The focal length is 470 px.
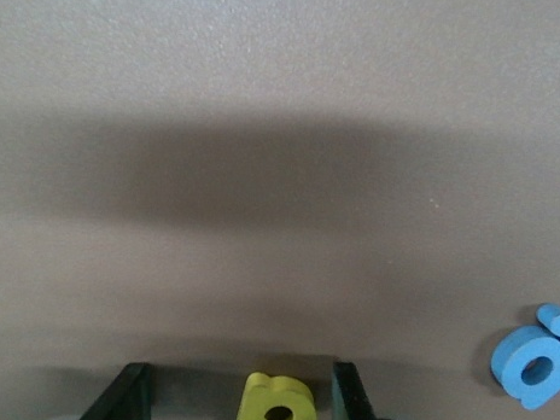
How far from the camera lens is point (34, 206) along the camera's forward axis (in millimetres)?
132

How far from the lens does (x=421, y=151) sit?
0.138 m

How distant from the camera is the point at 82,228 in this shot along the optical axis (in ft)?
0.443

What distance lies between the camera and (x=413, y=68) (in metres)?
0.131

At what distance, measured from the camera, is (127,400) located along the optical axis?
134 millimetres

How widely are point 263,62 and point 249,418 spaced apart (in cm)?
11.0

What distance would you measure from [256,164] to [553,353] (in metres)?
0.114

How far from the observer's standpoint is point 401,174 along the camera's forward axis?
0.139m

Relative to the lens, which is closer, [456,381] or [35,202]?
[35,202]

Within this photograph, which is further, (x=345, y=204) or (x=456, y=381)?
(x=456, y=381)

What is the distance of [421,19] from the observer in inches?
5.04

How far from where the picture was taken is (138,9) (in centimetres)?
12.1

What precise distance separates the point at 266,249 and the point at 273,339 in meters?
0.031

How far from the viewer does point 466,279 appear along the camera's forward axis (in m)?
0.151

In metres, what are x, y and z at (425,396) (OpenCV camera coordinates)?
(0.050, 0.064, 0.162)

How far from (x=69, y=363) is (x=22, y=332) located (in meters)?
0.017

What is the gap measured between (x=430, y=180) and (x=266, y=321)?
67mm

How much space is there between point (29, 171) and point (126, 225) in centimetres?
3.0

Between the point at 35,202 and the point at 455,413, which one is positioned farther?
the point at 455,413

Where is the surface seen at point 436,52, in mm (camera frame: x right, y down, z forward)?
(44, -44, 131)

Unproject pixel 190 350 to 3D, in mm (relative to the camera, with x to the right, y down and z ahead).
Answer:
(-29, 45, 149)
